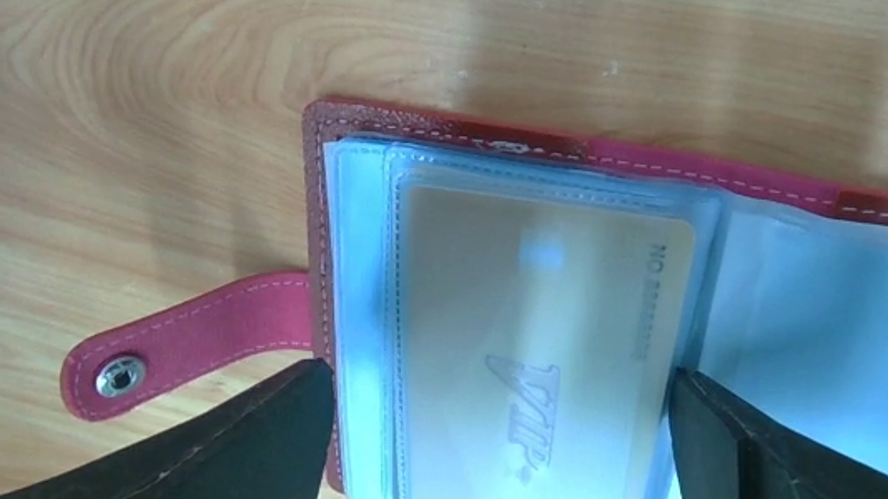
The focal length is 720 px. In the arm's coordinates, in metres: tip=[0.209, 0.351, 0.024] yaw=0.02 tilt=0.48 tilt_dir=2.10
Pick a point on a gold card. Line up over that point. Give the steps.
Gold card: pixel (541, 281)
Going straight down, the gripper lands at: (498, 380)
Gap right in the image ~ 0.008 m
Gap up in the image ~ 0.024 m
Image right, in the arm's axes = (cos(yaw), sin(yaw)) = (cos(0.02), sin(0.02)) = (1.000, 0.020)
Image up, in the arm's axes = (-sin(yaw), cos(yaw)) = (-0.020, 1.000)
Move = gap right * image right + gap up * image up = 0.008 * (1.000, 0.020) + 0.024 * (-0.020, 1.000) = (0.008, 0.024) m
Target = tip + move = (0.209, 0.351) + (0.008, 0.024) = (0.217, 0.375) m
Distance to move = sqrt(0.008**2 + 0.024**2) = 0.025 m
Lined up already (within 0.02 m)? 0.025 >= 0.02, so no
